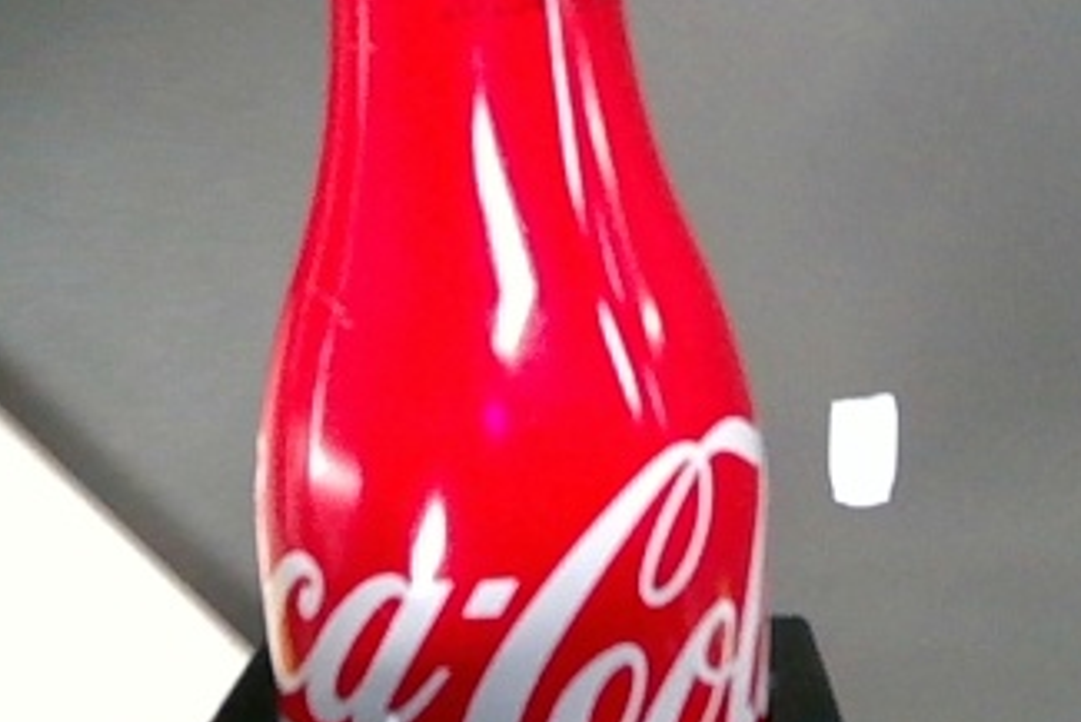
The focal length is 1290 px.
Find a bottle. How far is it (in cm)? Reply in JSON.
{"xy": [507, 434], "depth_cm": 10.2}
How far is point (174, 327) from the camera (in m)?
0.349
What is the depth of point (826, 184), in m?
0.348
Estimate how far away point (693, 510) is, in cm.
10.8
